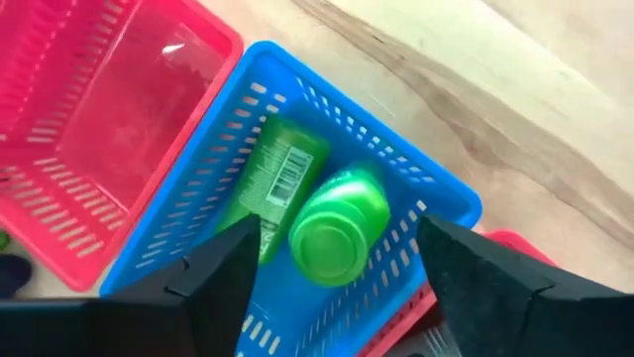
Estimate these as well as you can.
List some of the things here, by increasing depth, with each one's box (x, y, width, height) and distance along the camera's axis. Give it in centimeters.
- red plastic basket: [359, 230, 196, 127]; 13.0 cm
- green bottle: [216, 115, 114, 149]; 16.3 cm
- blue plastic basket: [101, 42, 380, 315]; 20.5 cm
- red plastic basket: [0, 0, 243, 291]; 20.9 cm

